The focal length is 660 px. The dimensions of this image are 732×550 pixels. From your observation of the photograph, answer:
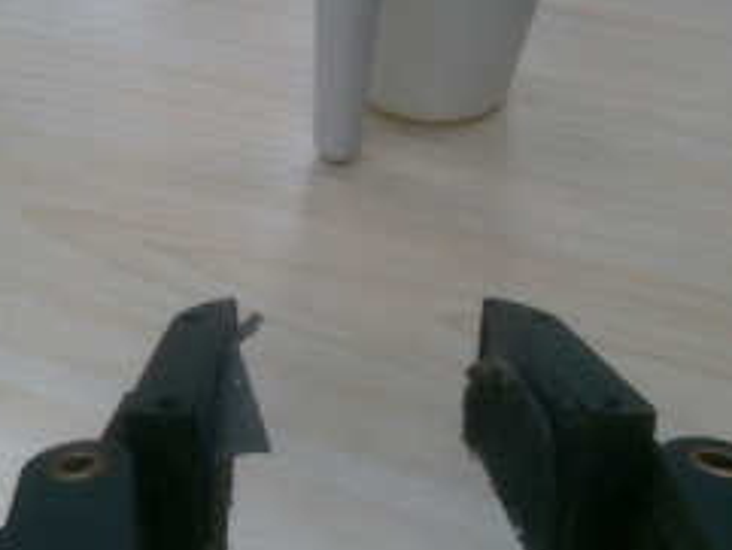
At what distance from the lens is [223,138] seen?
25.7cm

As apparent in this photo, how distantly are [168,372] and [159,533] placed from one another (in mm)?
19

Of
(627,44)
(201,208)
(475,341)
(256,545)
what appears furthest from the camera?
(627,44)

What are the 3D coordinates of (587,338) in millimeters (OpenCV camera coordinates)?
(68, 20, 210)

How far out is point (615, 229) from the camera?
244 mm

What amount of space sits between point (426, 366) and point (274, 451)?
0.171 ft

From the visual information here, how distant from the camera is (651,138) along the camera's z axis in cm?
28.4

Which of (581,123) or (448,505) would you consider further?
(581,123)

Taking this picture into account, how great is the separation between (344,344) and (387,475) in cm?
4.3

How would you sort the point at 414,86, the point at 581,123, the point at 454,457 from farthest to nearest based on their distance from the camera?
the point at 581,123 > the point at 414,86 > the point at 454,457

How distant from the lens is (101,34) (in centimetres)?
30.0

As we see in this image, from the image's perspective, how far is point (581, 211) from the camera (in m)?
0.249

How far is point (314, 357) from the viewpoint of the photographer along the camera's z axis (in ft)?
0.634

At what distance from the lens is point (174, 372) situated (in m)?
0.079

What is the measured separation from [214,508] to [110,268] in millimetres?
151

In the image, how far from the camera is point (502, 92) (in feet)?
0.904

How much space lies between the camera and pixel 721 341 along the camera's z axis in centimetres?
21.4

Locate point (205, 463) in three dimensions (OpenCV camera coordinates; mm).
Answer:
(-18, 21, 72)

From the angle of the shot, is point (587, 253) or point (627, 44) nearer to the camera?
point (587, 253)

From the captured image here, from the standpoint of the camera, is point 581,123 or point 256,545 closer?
point 256,545

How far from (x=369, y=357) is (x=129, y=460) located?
0.434 ft

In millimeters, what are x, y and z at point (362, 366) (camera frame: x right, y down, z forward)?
(-1, 27, 193)

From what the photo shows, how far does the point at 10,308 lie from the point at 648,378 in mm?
193
